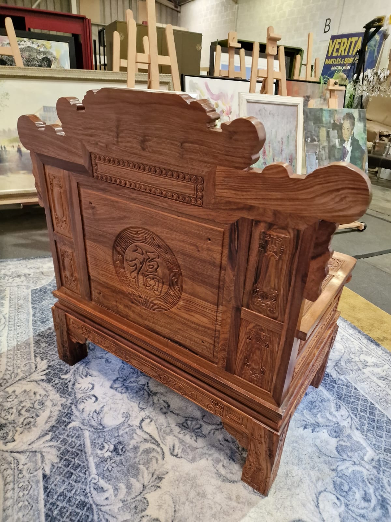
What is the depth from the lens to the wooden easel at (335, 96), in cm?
308.6
